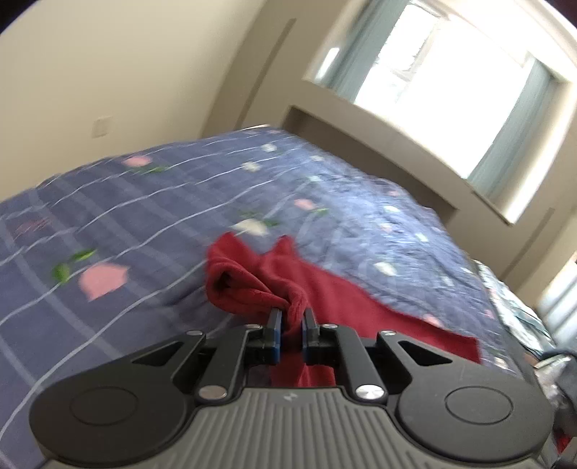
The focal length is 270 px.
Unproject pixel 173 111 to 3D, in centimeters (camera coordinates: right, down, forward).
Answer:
(-73.1, -84.8, 137.9)

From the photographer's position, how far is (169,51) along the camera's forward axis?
0.992 metres

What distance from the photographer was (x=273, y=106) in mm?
1632

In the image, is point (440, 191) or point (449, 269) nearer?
point (449, 269)

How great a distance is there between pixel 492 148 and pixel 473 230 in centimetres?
82.5

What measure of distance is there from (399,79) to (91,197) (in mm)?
2438

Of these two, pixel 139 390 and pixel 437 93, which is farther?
pixel 437 93

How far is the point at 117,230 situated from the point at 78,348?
15.3cm

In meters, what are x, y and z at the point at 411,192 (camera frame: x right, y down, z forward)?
(0.880, -0.415, 1.807)

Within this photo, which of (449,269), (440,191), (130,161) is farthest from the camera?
(440,191)

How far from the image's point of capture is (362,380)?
64 mm

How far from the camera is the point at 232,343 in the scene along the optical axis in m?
0.087

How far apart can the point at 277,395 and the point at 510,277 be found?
249.0 centimetres

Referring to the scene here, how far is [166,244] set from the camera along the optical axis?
283 millimetres

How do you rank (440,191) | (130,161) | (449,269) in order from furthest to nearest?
(440,191) → (449,269) → (130,161)

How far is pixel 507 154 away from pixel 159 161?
2.558 metres

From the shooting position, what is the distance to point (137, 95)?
1020 millimetres

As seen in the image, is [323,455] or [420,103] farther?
[420,103]

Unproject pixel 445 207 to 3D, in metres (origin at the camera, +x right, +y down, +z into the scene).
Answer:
(1.137, -0.307, 1.738)

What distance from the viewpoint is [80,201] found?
0.827 ft

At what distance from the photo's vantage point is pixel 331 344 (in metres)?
0.097

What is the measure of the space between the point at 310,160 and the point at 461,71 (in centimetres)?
206.9

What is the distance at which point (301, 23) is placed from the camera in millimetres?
1317
